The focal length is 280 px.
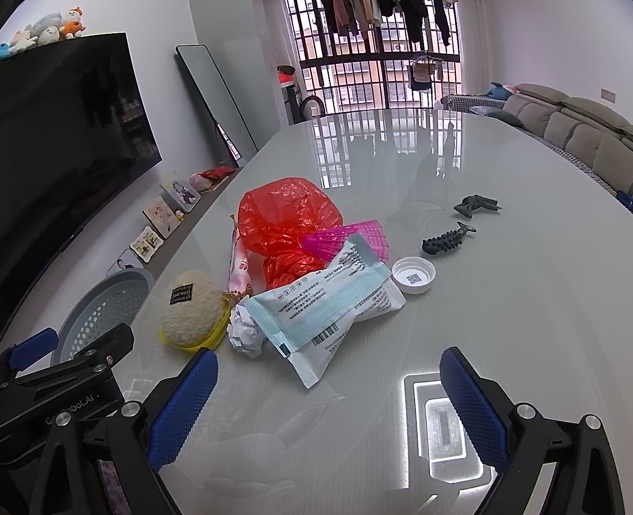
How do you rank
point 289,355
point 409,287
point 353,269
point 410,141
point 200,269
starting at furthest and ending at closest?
point 410,141, point 200,269, point 409,287, point 353,269, point 289,355

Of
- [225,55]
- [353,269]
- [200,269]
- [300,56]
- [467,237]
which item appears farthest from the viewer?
[300,56]

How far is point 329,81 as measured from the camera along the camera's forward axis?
11.292 ft

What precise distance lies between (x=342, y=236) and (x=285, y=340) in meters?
0.106

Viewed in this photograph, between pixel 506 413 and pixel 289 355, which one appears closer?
pixel 506 413

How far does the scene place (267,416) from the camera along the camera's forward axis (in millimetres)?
170

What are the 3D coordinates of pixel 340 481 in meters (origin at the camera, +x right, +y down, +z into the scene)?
(0.013, 0.135, 0.126)

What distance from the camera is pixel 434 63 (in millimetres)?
2578

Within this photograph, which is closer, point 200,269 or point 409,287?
point 409,287

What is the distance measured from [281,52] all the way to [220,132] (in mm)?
1854

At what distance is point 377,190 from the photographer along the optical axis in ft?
1.338

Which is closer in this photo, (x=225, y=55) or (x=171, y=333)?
(x=171, y=333)

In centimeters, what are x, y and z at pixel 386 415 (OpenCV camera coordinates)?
(4.6, 10.3, 15.7)

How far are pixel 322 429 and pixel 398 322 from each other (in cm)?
10.5

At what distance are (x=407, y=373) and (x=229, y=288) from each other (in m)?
0.175

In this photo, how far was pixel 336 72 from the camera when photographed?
132.06 inches

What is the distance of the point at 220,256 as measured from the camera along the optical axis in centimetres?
34.3

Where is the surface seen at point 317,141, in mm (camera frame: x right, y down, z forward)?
(1, -318, 707)

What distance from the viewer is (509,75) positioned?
235.6cm

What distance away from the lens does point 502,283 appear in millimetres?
222

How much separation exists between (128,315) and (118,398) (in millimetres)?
474

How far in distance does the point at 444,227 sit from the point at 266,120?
225.7 centimetres

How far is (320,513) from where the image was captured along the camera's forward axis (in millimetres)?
110
